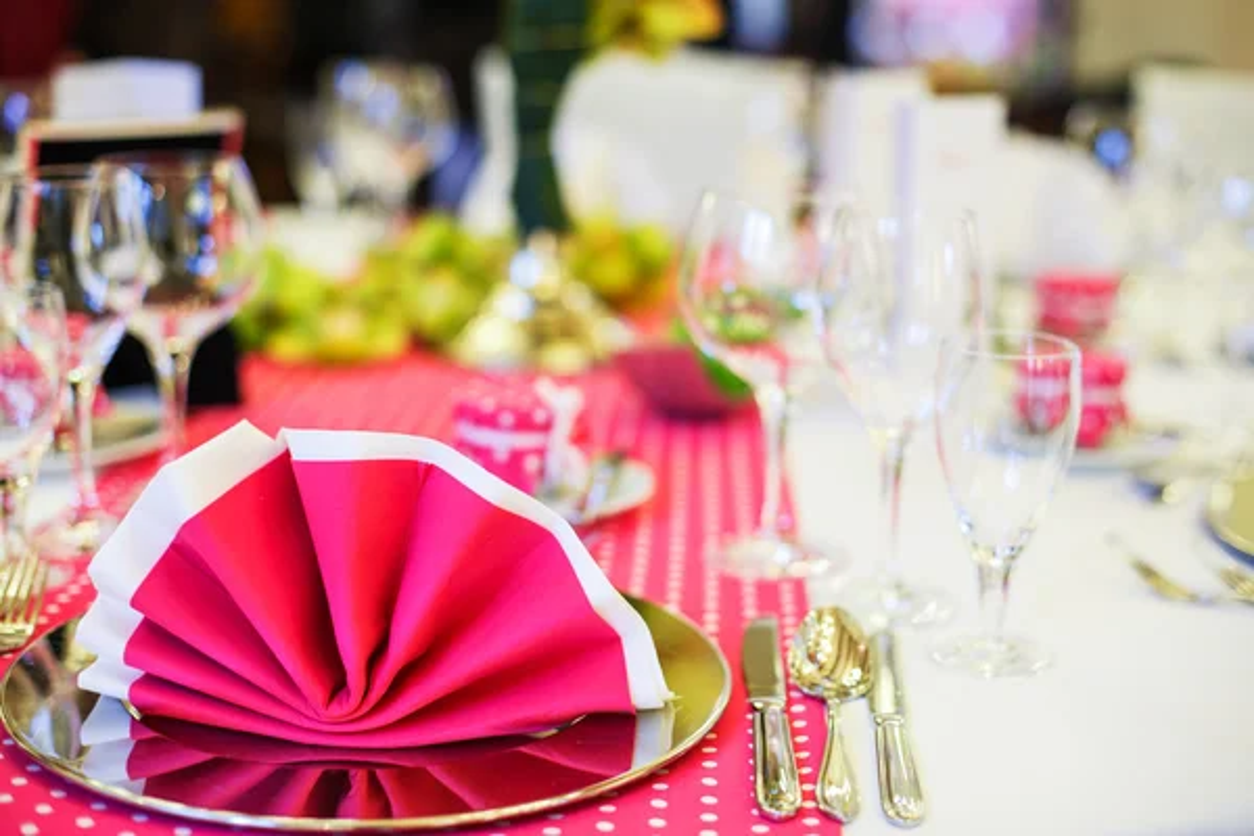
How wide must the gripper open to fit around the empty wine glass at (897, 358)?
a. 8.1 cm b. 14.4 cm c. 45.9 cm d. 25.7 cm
a.
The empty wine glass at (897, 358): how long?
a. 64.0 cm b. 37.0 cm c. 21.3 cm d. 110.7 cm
c.
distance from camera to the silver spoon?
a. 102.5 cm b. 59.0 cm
a.
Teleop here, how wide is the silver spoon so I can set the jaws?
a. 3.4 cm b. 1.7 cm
a.
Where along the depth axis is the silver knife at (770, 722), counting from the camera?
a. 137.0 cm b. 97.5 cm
b.
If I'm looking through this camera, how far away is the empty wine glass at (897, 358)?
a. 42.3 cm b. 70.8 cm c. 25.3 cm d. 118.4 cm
d.
